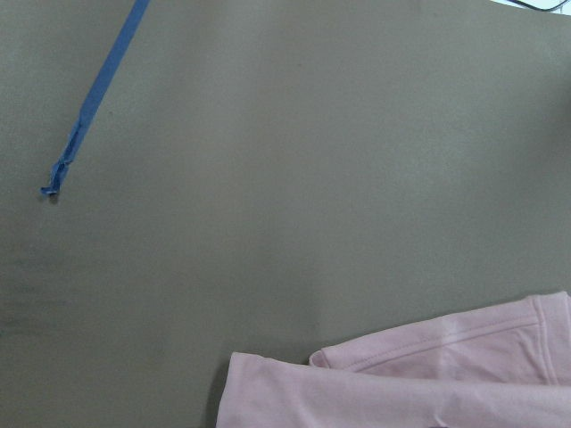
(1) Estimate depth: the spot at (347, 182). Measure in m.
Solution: roughly 0.262 m
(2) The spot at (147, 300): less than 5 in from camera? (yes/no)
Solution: no
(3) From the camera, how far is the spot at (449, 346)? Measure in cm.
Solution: roughly 23.1 cm
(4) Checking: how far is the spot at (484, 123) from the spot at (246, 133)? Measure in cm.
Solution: roughly 16.6 cm
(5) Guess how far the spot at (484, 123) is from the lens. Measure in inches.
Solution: roughly 11.5 in
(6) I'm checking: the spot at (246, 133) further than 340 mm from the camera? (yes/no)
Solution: no
